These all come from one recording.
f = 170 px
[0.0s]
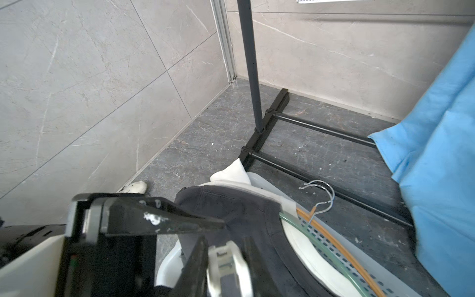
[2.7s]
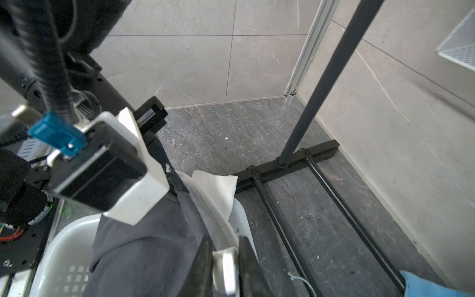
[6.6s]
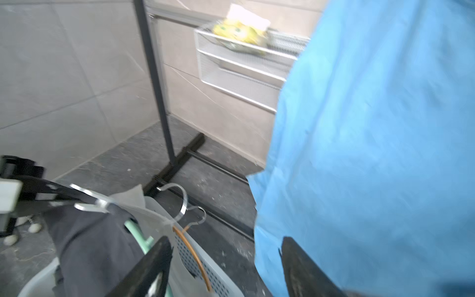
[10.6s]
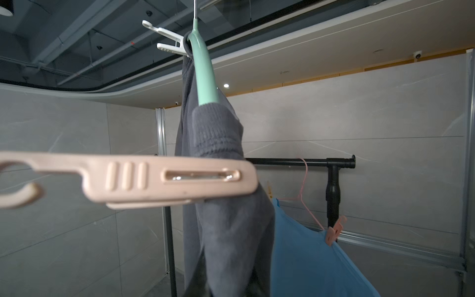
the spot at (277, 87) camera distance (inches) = 25.4
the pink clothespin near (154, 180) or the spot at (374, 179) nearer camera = pink clothespin near (154, 180)
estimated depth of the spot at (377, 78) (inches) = 19.5
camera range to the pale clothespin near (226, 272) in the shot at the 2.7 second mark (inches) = 2.6
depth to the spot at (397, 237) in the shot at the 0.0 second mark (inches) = 12.8
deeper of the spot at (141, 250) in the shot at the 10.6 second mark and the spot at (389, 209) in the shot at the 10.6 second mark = spot at (141, 250) in the shot at the 10.6 second mark
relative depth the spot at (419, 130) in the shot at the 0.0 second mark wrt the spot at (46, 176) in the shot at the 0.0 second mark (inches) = -3.9
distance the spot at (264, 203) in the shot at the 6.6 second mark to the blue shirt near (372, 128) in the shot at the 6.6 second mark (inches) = 12.9
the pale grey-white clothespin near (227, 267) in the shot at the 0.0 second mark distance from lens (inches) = 3.2
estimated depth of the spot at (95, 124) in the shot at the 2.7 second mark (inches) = 3.6
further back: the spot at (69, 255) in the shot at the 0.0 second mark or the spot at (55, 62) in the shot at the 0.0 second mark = spot at (55, 62) in the shot at the 0.0 second mark
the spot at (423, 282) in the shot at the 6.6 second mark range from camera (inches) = 8.6
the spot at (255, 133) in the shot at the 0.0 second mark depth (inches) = 19.8
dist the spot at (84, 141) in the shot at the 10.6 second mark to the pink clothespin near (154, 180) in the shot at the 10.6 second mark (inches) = 34.2
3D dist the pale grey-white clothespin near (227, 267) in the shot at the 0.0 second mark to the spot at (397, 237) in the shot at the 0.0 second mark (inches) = 16.8
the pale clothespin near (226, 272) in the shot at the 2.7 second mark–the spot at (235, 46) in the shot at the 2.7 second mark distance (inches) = 22.2
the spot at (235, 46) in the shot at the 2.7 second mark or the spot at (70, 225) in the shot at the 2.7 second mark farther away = spot at (235, 46) in the shot at the 2.7 second mark
